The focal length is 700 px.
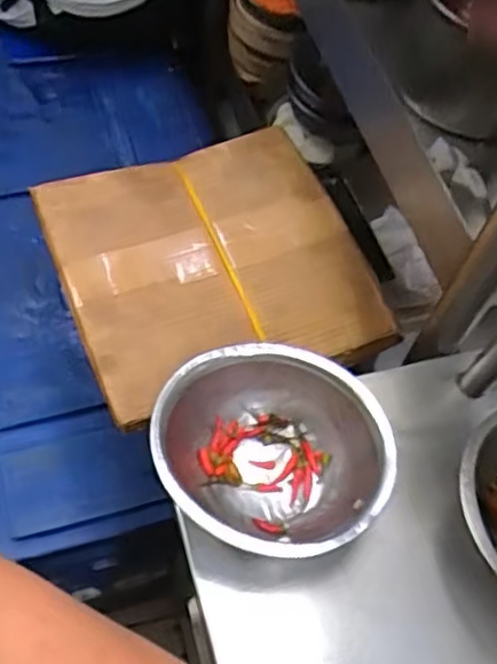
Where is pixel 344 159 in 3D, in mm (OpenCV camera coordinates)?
(142, -257, 1072)

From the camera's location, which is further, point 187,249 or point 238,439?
point 187,249

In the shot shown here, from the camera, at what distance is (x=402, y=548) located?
1.883 feet

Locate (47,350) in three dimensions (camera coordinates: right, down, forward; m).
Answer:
(-0.276, 0.026, 0.938)

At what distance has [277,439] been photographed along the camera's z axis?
592 mm

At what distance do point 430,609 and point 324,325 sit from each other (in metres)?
0.27

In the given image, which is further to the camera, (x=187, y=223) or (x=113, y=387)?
(x=187, y=223)

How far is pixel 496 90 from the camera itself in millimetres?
737

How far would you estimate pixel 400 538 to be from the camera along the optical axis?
57.8 centimetres

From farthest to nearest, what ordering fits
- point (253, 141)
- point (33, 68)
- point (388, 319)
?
point (33, 68), point (253, 141), point (388, 319)

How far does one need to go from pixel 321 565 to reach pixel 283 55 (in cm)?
81.4

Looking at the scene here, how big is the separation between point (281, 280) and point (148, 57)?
27.07 inches

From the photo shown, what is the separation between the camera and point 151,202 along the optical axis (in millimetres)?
732

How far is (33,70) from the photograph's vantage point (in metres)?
1.21

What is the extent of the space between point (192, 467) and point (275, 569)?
10.3 centimetres

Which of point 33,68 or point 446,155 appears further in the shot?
point 33,68

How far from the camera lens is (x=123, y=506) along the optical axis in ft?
2.75

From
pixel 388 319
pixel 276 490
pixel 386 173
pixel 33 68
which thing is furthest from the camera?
pixel 33 68

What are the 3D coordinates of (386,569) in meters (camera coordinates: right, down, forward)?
(0.109, 0.191, 0.562)

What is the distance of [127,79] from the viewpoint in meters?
1.22

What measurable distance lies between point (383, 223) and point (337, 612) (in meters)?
0.65

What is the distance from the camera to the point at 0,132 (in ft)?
3.79

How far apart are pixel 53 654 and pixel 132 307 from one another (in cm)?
40.5
